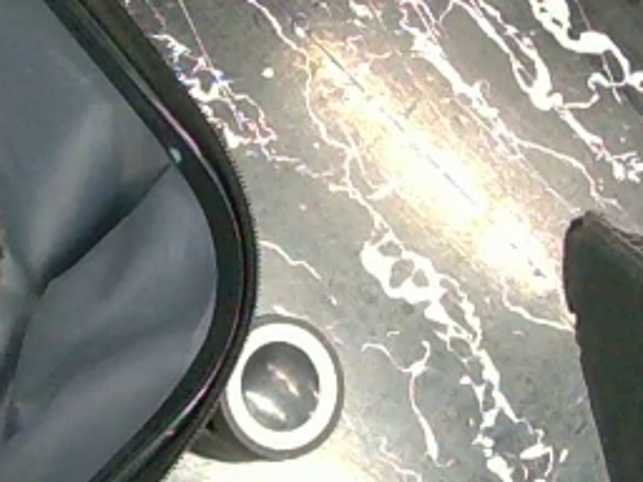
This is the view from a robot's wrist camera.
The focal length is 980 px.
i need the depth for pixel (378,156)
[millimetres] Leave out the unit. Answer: 462
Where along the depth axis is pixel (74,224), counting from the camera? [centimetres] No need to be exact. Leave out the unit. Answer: 36
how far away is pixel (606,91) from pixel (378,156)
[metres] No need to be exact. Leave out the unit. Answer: 0.14
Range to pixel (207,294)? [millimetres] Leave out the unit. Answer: 320
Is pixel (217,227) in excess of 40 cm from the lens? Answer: No
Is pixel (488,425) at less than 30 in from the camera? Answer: Yes
